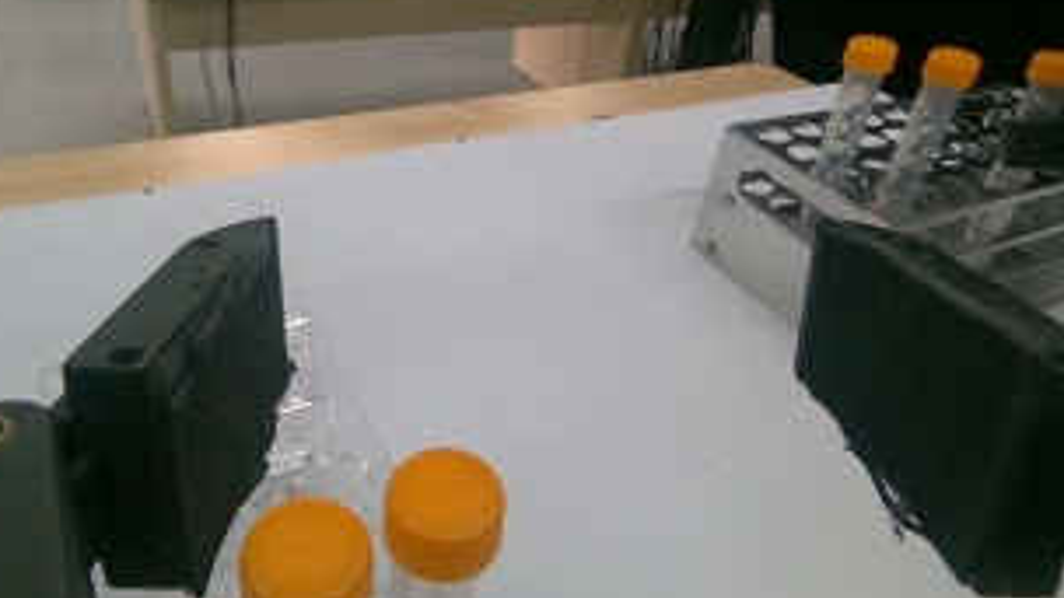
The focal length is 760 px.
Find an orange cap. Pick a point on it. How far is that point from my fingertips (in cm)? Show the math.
Where the fingertips would meet: at (531, 267), depth ≈ 11.2 cm
Orange cap: at (446, 494), depth ≈ 12.9 cm
Forward = object depth - fingertip depth = 12.9 - 11.2 = 1.7 cm
Right of the fingertips ≈ -1.3 cm
Down from the fingertips ≈ 3.9 cm
Straight-line distance = √(forward² + right² + down²) = √(1.7² + (-1.3)² + 3.9²) = 4.4 cm
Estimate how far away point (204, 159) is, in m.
0.498
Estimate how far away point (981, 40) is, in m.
1.138
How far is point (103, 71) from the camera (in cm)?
226.7
